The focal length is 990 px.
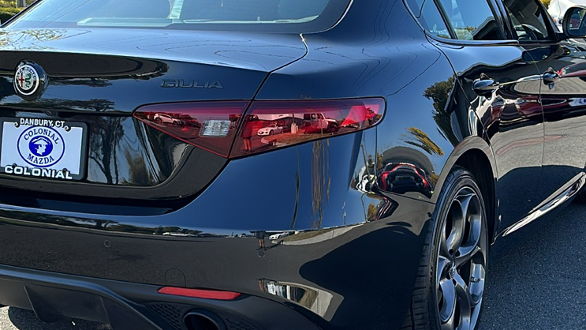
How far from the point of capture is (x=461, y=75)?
3.41 meters

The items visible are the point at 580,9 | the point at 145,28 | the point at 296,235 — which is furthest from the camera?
the point at 580,9

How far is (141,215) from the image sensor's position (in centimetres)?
267

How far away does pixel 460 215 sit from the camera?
11.3 feet

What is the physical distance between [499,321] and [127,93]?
195cm

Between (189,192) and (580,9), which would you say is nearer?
(189,192)

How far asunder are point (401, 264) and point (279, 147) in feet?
1.93

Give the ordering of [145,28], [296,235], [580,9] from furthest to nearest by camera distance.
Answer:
1. [580,9]
2. [145,28]
3. [296,235]

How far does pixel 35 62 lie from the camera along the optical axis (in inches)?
111

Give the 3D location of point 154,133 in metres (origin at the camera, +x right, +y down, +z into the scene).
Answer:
(-0.38, -0.09, 2.67)

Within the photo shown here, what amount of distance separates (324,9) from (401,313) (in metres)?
1.01

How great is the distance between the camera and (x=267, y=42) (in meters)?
2.95

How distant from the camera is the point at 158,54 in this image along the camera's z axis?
2772mm

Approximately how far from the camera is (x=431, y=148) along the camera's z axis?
3066 mm

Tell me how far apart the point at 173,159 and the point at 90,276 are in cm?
41

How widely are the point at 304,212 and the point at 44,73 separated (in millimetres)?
852

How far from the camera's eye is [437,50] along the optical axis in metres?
3.37

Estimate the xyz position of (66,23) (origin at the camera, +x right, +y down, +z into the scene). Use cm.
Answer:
(-79, -49, 340)

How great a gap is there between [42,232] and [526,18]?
2.76m

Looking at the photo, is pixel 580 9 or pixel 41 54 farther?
pixel 580 9

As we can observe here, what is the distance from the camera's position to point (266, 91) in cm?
263

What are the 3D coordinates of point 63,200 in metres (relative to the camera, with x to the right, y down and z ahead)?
(-0.65, 0.10, 2.78)

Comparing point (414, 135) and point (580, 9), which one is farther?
point (580, 9)
